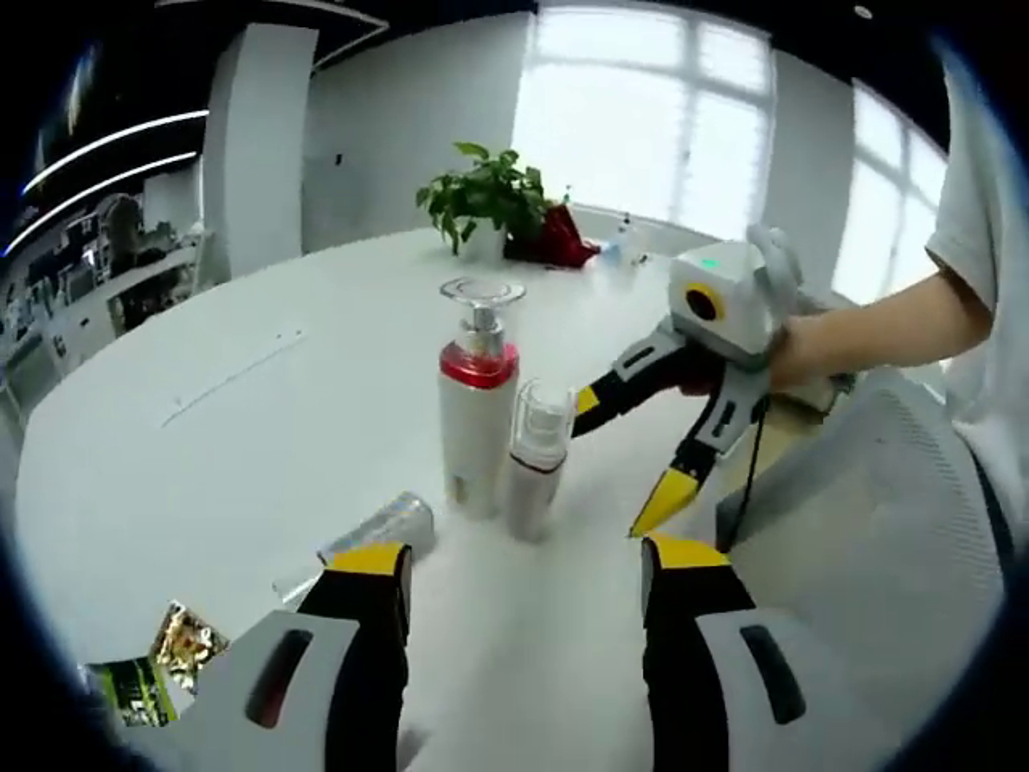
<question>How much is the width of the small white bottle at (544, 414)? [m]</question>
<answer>Roughly 0.032 m.</answer>
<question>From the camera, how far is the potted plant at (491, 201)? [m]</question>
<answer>0.789 m, roughly.</answer>
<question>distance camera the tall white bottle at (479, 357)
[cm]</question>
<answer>About 17.8 cm.</answer>
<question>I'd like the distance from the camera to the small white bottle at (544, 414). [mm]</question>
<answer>170 mm.</answer>
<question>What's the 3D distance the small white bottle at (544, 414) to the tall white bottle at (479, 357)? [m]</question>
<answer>About 0.044 m apart.</answer>
